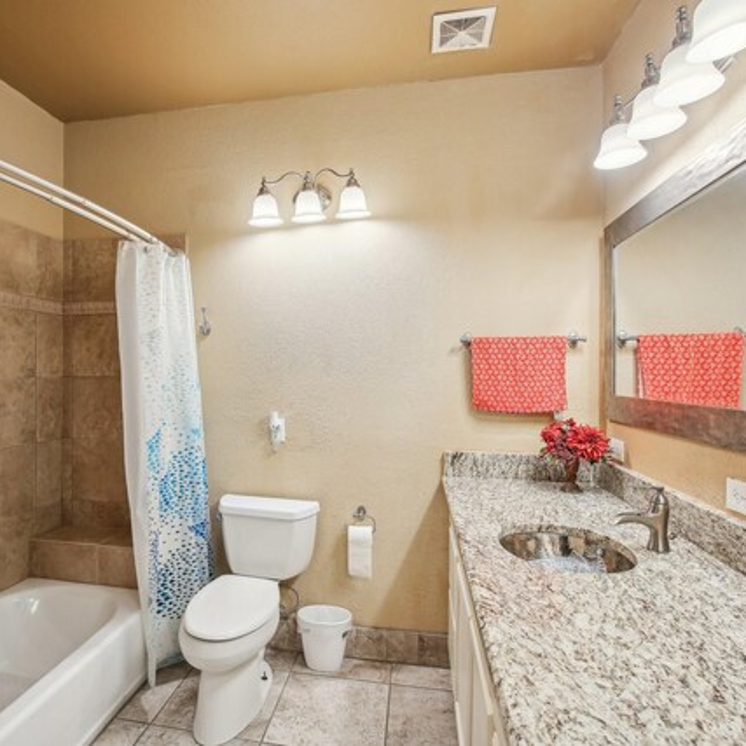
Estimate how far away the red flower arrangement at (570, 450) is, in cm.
184.3
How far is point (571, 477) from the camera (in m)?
1.881
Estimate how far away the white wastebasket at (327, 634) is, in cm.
211.9
